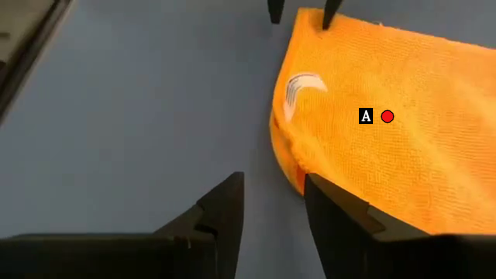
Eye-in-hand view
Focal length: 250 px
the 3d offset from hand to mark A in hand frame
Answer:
It needs 7.8 centimeters right, 1.4 centimeters up and 5.8 centimeters forward.
